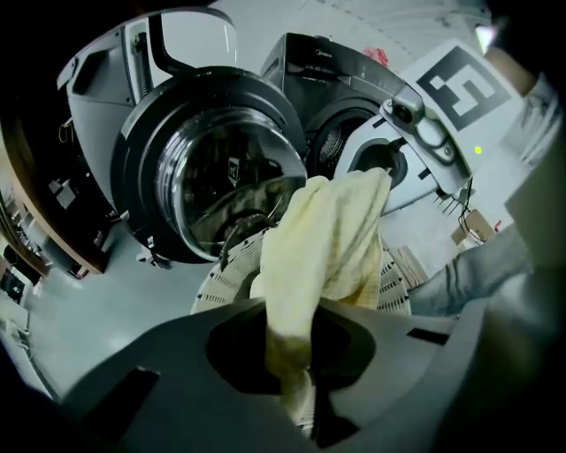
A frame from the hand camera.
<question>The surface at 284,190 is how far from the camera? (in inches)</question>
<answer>10.4 inches</answer>
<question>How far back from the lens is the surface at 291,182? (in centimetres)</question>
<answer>25.8 centimetres</answer>
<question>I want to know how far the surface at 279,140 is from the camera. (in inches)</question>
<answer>8.4 inches</answer>
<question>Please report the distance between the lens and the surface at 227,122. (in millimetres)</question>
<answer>165 millimetres</answer>
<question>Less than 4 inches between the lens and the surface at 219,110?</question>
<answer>no</answer>
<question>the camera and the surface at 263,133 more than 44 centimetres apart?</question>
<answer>no</answer>
